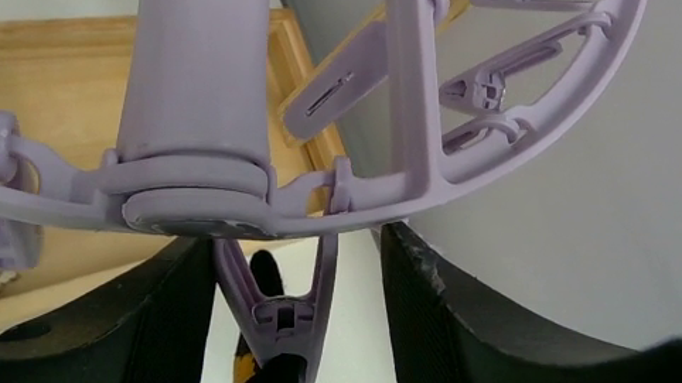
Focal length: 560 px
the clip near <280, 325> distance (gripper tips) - 0.027 metres.
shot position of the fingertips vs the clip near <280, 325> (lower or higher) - Higher.
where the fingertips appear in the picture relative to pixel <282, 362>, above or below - Above.
